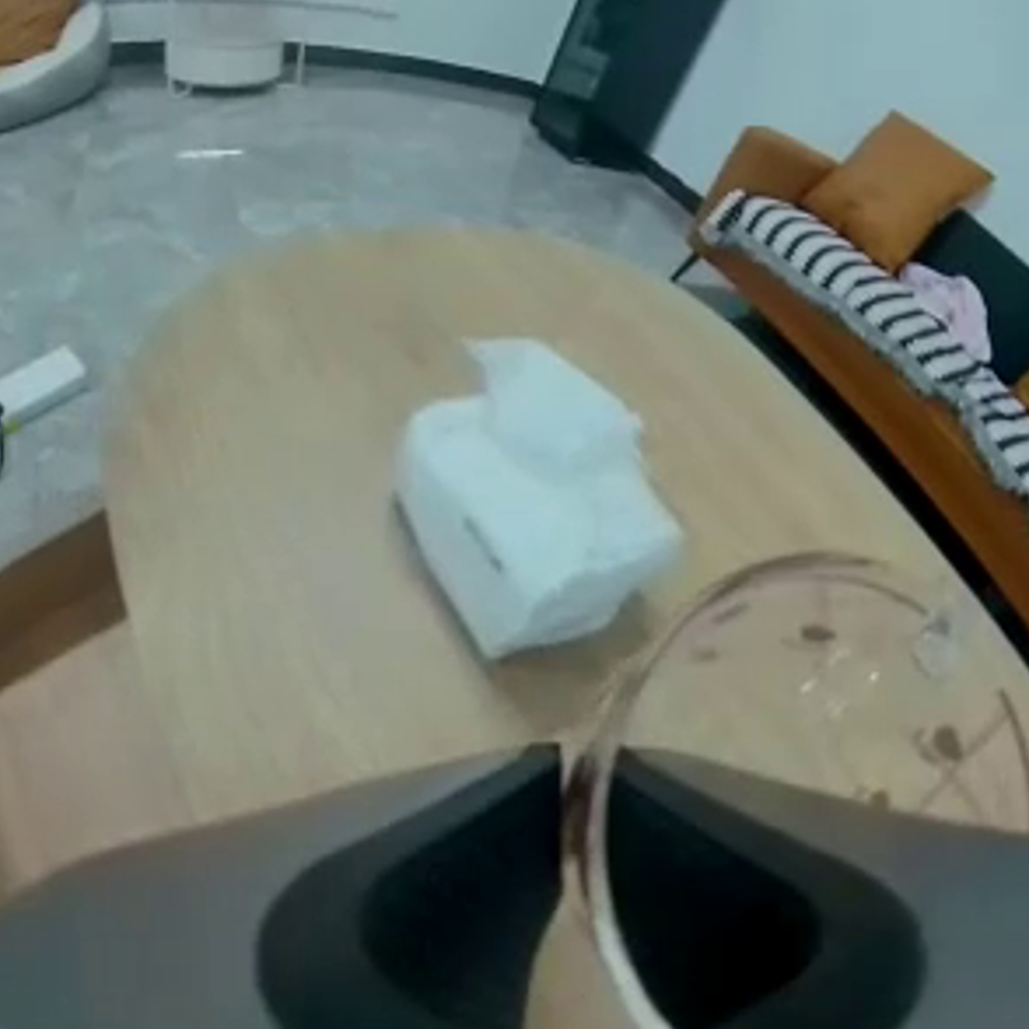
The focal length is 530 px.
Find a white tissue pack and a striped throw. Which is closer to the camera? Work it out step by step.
White tissue pack: pixel (537, 509), depth ≈ 20.0 cm
Striped throw: pixel (1006, 418), depth ≈ 100.4 cm
Comparison: 20.0 < 100.4
Answer: white tissue pack
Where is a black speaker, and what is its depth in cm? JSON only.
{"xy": [638, 29], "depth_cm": 165.7}
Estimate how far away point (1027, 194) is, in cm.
116.9
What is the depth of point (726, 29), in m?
1.73
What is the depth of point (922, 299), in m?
1.25
